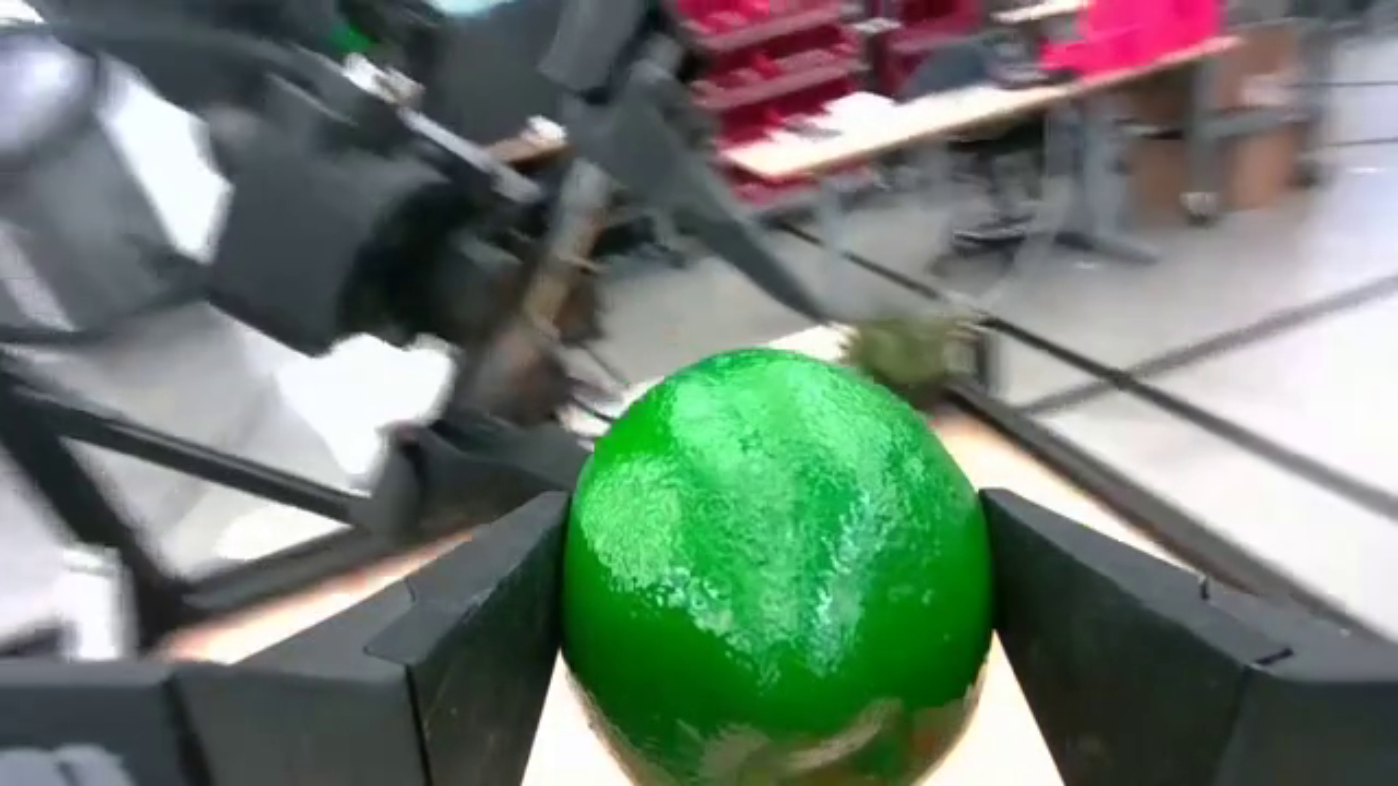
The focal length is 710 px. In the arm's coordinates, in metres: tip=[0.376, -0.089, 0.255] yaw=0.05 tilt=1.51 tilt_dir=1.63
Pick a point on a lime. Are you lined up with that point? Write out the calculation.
Lime: pixel (776, 555)
Spot straight below the gripper: (770, 516)
Error right in the image ≈ 0.002 m
Error up in the image ≈ -0.027 m
Image right, in the arm's axes = (cos(yaw), sin(yaw)) = (cos(0.05), sin(0.05)) = (0.999, 0.050)
Image up, in the arm's axes = (-sin(yaw), cos(yaw)) = (-0.050, 0.999)
Move = error right × image right + error up × image up = 0.002 × (0.999, 0.050) + (-0.027) × (-0.050, 0.999) = (0.003, -0.027) m
New position = tip + move = (0.376, -0.089) + (0.003, -0.027) = (0.379, -0.116) m
Distance to move = √(0.003² + (-0.027)²) = 0.027 m
Lined up (within 0.02 m)? 0.027 ≥ 0.02, so no
